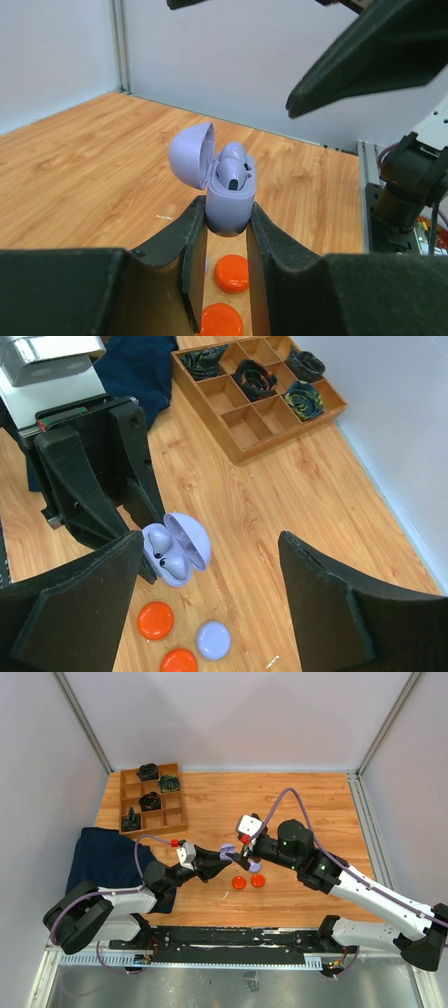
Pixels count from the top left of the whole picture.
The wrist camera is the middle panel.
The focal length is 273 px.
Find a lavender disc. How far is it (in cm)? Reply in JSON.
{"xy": [212, 640], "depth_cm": 37.3}
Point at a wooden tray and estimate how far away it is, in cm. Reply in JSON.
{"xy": [290, 434], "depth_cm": 58.0}
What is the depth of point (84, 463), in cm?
16.7
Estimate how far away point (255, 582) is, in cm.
44.8
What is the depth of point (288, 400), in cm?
58.6
